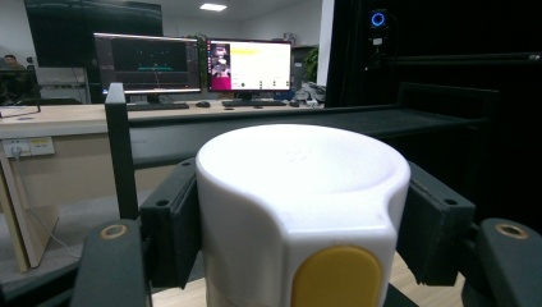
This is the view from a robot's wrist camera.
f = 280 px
Q: Locate the monitors in 3D relative to the camera. Output x, y, z in inches, where the axes are x right, y down, z forward.
A: (-20.4, -24.0, 73.7)
Q: What are the coordinates, in inches, of the foreground lid in a camera-centered frame with axes x right, y down, z forward?
A: (0.3, 0.3, 2.6)
